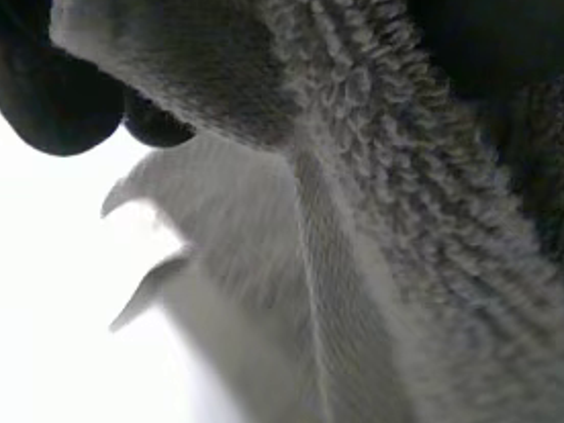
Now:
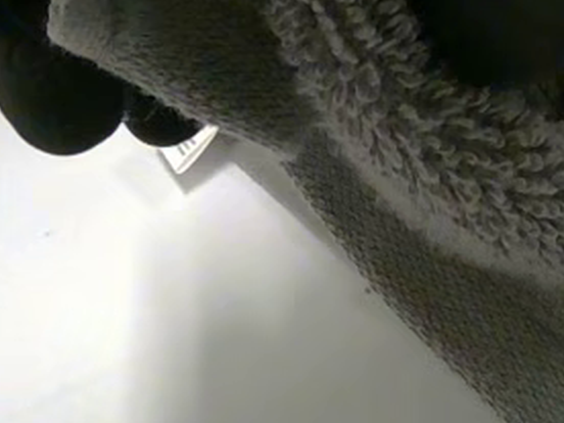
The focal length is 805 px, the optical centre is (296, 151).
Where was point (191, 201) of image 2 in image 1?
[113, 349]
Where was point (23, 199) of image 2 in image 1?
out of view
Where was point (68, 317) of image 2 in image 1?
out of view
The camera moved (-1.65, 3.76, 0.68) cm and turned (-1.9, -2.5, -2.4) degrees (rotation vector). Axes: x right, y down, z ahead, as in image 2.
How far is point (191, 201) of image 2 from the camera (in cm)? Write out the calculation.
Same point in image 1: (113, 349)
Lens distortion: small
With the camera's turn undone = (113, 349) rotated by (1.9, 2.5, 2.4) degrees = (143, 312)
Parallax in y = 312 - 201 = 111 px
Pixels from centre = 312 - 151 = 161 px
Depth = (focal length * move down - pixels from centre * move ahead) / parallax = (805 * 3.76 - 161 * 0.68) / 111 = (3026.8 - 109.48) / 111 = 2917.32 / 111 = 26.3 cm
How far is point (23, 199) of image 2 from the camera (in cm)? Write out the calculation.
Same point in image 1: out of view, so can't triangulate
Estimated depth ~ 33.2 cm
